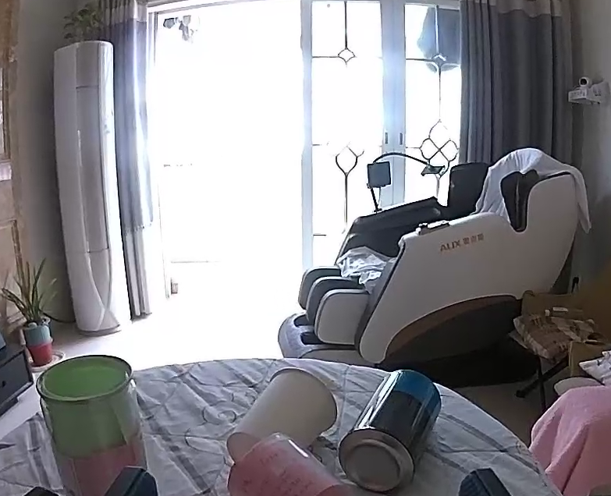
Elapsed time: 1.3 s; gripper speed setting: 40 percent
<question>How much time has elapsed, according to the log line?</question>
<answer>The elapsed time is 1.3 s.</answer>
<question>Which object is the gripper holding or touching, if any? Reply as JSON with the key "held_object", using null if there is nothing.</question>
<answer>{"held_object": null}</answer>
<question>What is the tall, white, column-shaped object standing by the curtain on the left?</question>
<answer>A floor-standing air conditioner</answer>
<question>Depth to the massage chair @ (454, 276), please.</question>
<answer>1.74 m</answer>
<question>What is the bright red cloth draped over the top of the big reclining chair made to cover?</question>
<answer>The cloth draped over the top of the chair is white, not red, and it lies over the headrest area.</answer>
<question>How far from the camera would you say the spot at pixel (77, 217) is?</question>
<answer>2.47 m</answer>
